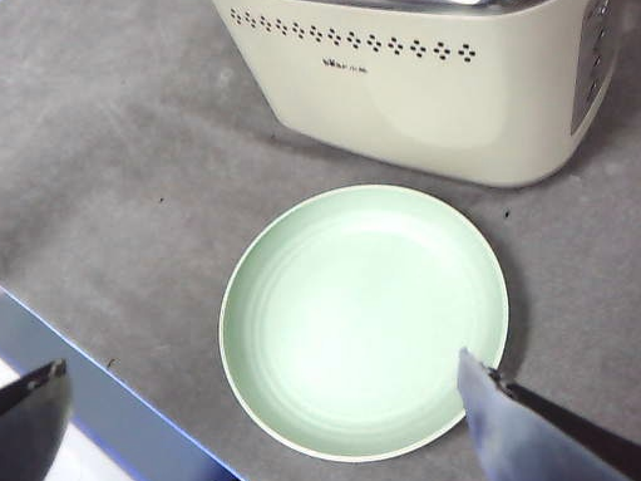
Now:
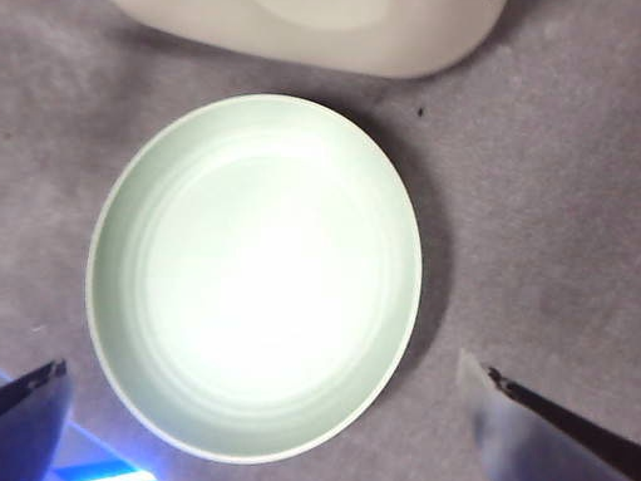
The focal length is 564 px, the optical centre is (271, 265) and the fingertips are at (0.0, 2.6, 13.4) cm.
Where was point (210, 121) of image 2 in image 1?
[338, 201]
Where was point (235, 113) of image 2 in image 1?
[359, 197]
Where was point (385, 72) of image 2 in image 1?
[483, 180]
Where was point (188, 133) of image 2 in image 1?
[317, 209]
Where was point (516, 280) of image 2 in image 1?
[581, 344]
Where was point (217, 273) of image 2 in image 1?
[328, 315]
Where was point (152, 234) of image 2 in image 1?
[276, 281]
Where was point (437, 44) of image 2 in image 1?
[529, 162]
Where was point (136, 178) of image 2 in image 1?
[270, 237]
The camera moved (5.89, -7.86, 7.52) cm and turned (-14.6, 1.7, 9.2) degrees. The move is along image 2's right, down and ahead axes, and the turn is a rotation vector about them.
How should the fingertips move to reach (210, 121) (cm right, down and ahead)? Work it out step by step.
In image 1: (338, 201)
Lens distortion: small
Without the rotation = (338, 201) rotated by (14.6, -1.7, -9.2) degrees = (301, 39)
Parallax in x = 301 - 210 = 91 px
Pixels from centre = 301 - 271 = 30 px
Depth = (focal length * move right - pixels from centre * move ahead) / parallax = (564 * 5.89 - 30 * 7.52) / 91 = (3321.96 - 225.6) / 91 = 3096.36 / 91 = 34.0 cm
Right of the camera = (x - centre x) * depth / focal length = (210 - 271) * 34.0 / 564 = -3.7 cm
Down from the camera = (y - centre y) * depth / focal length = (121 - 265) * 34.0 / 564 = -8.7 cm
Offset = (right, down, depth) - fingertips = (-3.7, -8.7, 34.0) - (0.0, 2.6, 13.4) = (-3.7, -11.3, 20.6) cm
Between the fingers? no
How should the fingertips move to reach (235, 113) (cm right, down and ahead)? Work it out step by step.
In image 1: (359, 197)
Lens distortion: small
Without the rotation = (359, 197) rotated by (14.6, -1.7, -9.2) degrees = (323, 31)
Parallax in x = 323 - 235 = 88 px
Pixels from centre = 323 - 271 = 52 px
Depth = (focal length * move right - pixels from centre * move ahead) / parallax = (564 * 5.89 - 52 * 7.52) / 88 = (3321.96 - 391.04) / 88 = 2930.92 / 88 = 33.3 cm
Right of the camera = (x - centre x) * depth / focal length = (235 - 271) * 33.3 / 564 = -2.1 cm
Down from the camera = (y - centre y) * depth / focal length = (113 - 265) * 33.3 / 564 = -9.0 cm
Offset = (right, down, depth) - fingertips = (-2.1, -9.0, 33.3) - (0.0, 2.6, 13.4) = (-2.1, -11.6, 19.9) cm
Between the fingers? no
